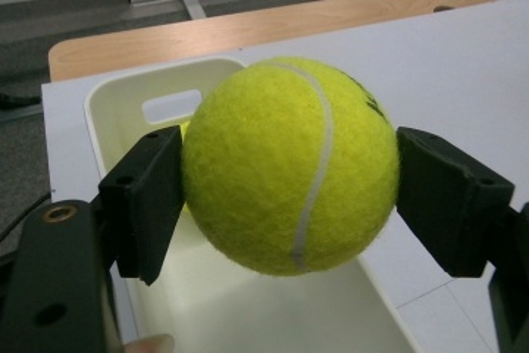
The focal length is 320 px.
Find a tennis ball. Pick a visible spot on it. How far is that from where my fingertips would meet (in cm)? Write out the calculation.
Where the fingertips would meet: pixel (281, 162), depth ~ 10.8 cm
Tennis ball: pixel (290, 161), depth ~ 6.6 cm
Ahead = object depth - fingertip depth = 6.6 - 10.8 = -4.2 cm
Right of the fingertips ~ 0.0 cm
Down from the fingertips ~ 0.1 cm
Straight-line distance = sqrt(ahead**2 + right**2 + down**2) = sqrt((-4.2)**2 + 0.0**2 + 0.1**2) = 4.2 cm
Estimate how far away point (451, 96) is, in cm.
34.9
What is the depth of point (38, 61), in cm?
132.7
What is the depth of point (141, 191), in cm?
7.1
